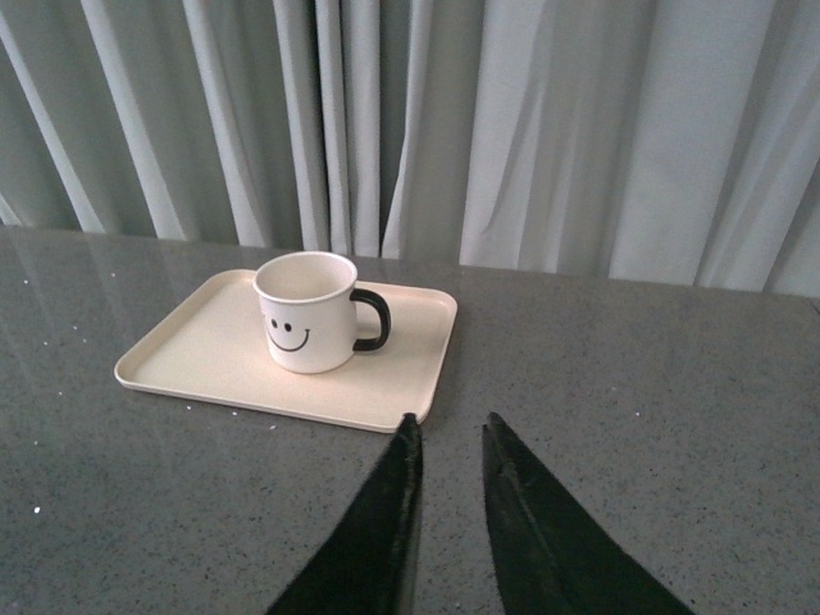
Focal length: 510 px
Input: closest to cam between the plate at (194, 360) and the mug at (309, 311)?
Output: The mug
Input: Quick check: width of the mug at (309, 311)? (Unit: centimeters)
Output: About 10.8 centimeters
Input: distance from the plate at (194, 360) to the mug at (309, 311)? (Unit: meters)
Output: About 0.155 meters
